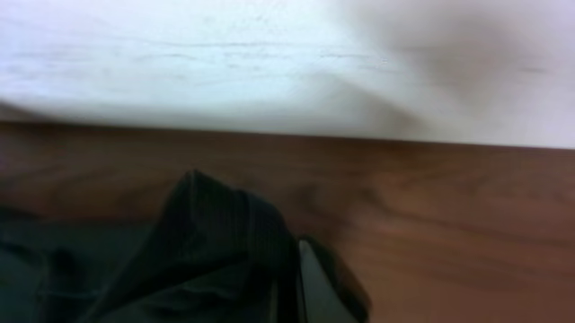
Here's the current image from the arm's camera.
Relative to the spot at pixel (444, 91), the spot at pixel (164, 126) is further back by 14.2cm.
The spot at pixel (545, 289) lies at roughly 28.4cm from the camera.
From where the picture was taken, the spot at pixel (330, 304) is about 6.2cm away.
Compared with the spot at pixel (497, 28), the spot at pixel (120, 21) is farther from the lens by 3.5cm.
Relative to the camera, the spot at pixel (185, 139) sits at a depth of 40.3cm.
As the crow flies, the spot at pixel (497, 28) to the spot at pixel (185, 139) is 35.4cm.
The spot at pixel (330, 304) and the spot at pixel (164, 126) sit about 38.8cm from each other.
